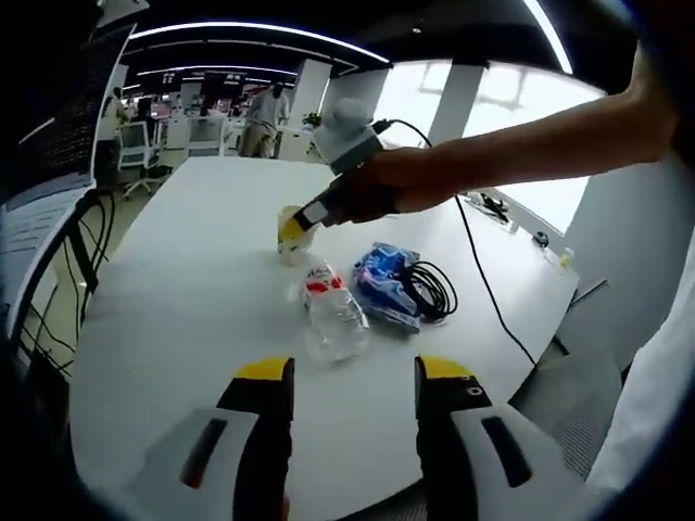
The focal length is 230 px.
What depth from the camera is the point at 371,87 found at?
4.125m

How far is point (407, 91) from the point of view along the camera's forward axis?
3319mm

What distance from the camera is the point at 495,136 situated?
17.3 centimetres

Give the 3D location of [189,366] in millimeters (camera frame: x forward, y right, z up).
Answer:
(178, -177, -116)

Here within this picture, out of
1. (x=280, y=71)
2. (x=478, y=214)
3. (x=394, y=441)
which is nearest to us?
(x=394, y=441)

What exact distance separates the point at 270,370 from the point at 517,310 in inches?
22.39

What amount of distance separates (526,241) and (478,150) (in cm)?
138.0

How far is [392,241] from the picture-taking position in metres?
0.557

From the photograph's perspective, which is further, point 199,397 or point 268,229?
point 268,229

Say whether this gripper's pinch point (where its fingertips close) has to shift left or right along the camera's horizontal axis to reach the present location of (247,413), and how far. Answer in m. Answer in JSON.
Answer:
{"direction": "left", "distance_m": 0.035}

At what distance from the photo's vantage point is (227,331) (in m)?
0.234

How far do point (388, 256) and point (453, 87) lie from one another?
11.528ft

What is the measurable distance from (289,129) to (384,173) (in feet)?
10.441

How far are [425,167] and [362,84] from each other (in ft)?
19.168

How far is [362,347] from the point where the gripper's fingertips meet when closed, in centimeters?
15.9

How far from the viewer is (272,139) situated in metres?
2.467

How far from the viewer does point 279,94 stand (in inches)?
81.97

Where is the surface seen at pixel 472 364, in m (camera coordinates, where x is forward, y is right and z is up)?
(0.288, 0.180, -0.161)

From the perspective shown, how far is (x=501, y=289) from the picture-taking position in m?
0.514

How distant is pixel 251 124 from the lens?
220.1cm

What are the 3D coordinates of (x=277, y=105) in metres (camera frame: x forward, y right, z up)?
(2.160, -0.909, 1.801)

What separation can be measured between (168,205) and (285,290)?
407 millimetres

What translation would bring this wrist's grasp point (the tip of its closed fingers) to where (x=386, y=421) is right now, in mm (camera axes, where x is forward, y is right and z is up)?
(72, 36, -123)

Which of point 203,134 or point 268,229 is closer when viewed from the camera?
point 268,229

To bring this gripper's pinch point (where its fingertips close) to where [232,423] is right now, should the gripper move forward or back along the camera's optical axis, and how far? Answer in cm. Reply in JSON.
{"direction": "back", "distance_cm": 7.2}

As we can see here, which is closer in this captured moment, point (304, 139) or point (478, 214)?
point (478, 214)

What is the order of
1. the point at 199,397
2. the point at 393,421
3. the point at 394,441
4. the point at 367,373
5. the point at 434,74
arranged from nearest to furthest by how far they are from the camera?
the point at 199,397 → the point at 394,441 → the point at 393,421 → the point at 367,373 → the point at 434,74
